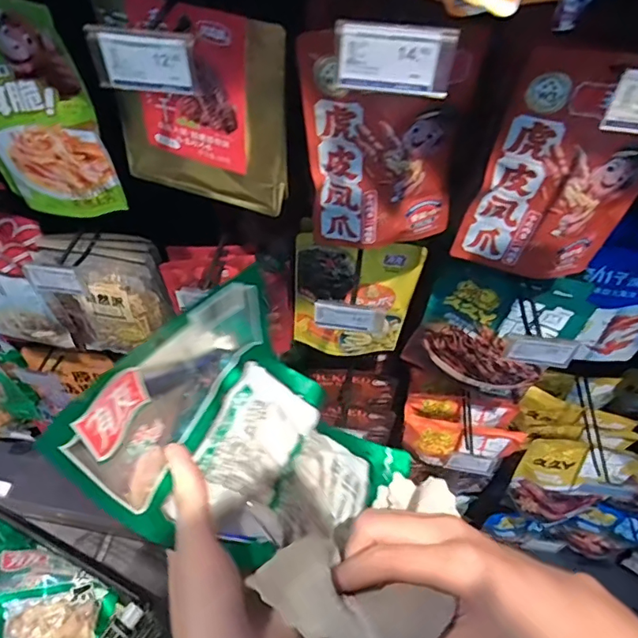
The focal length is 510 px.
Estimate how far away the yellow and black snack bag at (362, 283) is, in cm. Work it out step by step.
Edges: (294, 267), (423, 267)
Actual span ≈ 19.8 cm
Span in pixels = 423 − 294 = 129 px
Depth = focal length × actual span / span in pixels = 510 × 19.8 / 129 = 78.3 cm
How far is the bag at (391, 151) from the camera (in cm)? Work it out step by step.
Edges: (331, 29), (333, 243)
Actual span ≈ 22.0 cm
Span in pixels = √((333 − 331)² + (243 − 29)²) = 214 px
Depth = focal length × actual span / span in pixels = 510 × 22.0 / 214 = 52.4 cm
